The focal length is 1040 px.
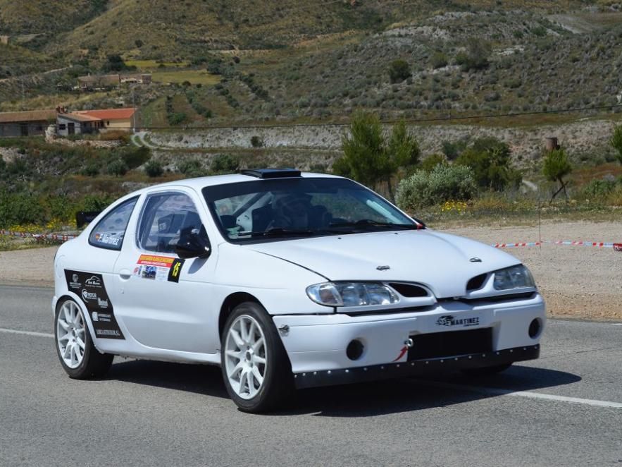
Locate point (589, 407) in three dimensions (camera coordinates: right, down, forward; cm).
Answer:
(182, 114, 680)

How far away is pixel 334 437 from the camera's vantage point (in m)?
6.39

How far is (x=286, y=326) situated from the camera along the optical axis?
6.71 metres

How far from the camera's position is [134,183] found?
75.3 metres

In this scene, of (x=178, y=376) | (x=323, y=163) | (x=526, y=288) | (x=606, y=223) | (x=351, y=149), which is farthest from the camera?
(x=323, y=163)

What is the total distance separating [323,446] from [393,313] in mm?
989

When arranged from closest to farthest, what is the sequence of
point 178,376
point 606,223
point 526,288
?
point 526,288 → point 178,376 → point 606,223

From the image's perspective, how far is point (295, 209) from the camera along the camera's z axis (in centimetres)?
791

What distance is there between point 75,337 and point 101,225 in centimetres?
101

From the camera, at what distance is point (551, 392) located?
7.34 m

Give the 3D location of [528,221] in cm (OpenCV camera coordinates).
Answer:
(575, -31, 2745)

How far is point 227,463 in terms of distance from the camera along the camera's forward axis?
5.94 m

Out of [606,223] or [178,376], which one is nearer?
[178,376]

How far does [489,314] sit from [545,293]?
27.6 feet

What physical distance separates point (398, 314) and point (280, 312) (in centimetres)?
76

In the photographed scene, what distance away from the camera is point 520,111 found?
7843cm

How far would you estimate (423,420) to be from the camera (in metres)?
6.69

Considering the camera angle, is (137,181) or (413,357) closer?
(413,357)

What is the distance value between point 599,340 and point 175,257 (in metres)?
4.45

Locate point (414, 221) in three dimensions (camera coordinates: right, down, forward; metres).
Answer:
(0.83, -0.09, 8.37)

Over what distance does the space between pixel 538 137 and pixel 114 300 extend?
64.7 metres

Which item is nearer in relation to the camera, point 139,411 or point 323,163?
point 139,411

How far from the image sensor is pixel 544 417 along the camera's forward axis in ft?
21.5
